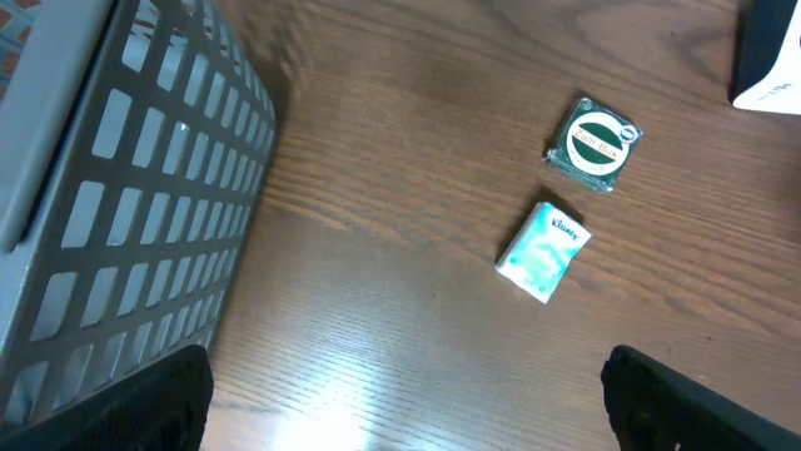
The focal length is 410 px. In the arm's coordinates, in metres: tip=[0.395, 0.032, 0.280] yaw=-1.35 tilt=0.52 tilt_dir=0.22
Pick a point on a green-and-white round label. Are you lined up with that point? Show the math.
Green-and-white round label: pixel (598, 137)
Where the gripper would land: (402, 282)
Gap right in the picture ≈ 0.173 m
Gap up in the picture ≈ 0.130 m
Picture right, in the arm's axes = (cos(yaw), sin(yaw)) = (cos(-1.35), sin(-1.35)) = (0.219, -0.976)
Picture up, in the arm's axes = (-sin(yaw), cos(yaw)) = (0.976, 0.219)
Move = gap right * picture right + gap up * picture up = 0.173 * (0.219, -0.976) + 0.130 * (0.976, 0.219) = (0.165, -0.140) m
New position = tip + move = (0.395, 0.032) + (0.165, -0.140) = (0.560, -0.108) m
Length of the move = sqrt(0.165^2 + (-0.140)^2) = 0.216 m
Lined up (within 0.02 m)? 0.216 >= 0.02, so no
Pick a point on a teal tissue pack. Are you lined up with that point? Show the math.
Teal tissue pack: pixel (552, 237)
Where the gripper would land: (402, 282)
Gap right in the picture ≈ 0.128 m
Gap up in the picture ≈ 0.042 m
Picture right, in the arm's axes = (cos(yaw), sin(yaw)) = (cos(-1.35), sin(-1.35)) = (0.219, -0.976)
Picture up, in the arm's axes = (-sin(yaw), cos(yaw)) = (0.976, 0.219)
Move = gap right * picture right + gap up * picture up = 0.128 * (0.219, -0.976) + 0.042 * (0.976, 0.219) = (0.069, -0.116) m
New position = tip + move = (0.395, 0.032) + (0.069, -0.116) = (0.464, -0.084) m
Length of the move = sqrt(0.069^2 + (-0.116)^2) = 0.135 m
Lined up (within 0.02 m)? 0.135 >= 0.02, so no
